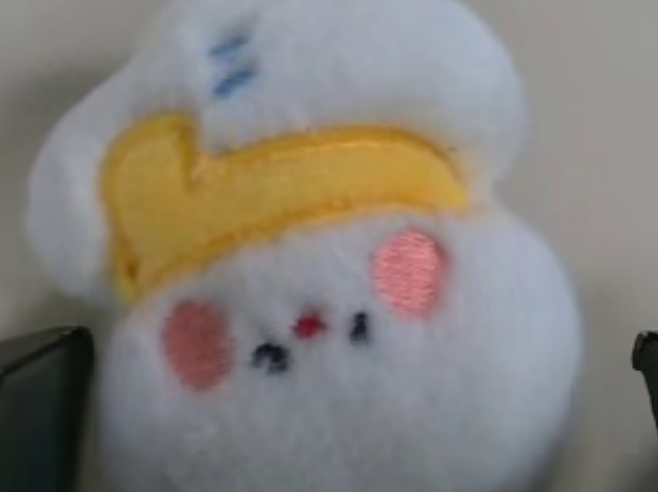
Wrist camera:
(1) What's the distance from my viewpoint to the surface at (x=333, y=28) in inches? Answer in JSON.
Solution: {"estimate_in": 3.8}
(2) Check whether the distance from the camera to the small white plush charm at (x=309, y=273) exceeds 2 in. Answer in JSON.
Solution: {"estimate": true}
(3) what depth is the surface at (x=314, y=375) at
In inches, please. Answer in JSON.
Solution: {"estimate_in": 3.4}
